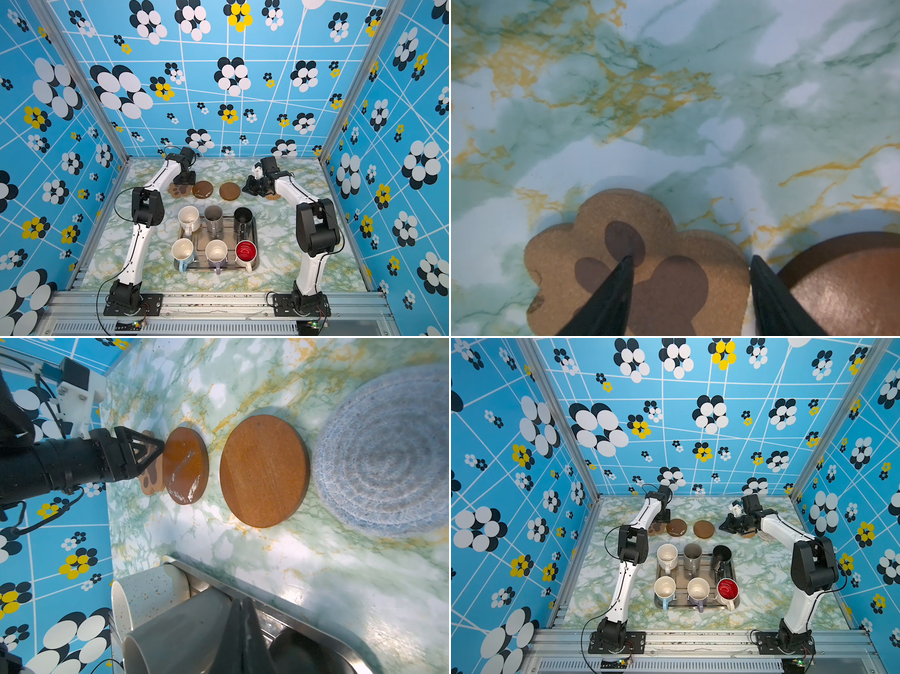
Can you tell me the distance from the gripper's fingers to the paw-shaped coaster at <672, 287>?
16 mm
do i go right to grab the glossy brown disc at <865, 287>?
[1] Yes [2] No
[1]
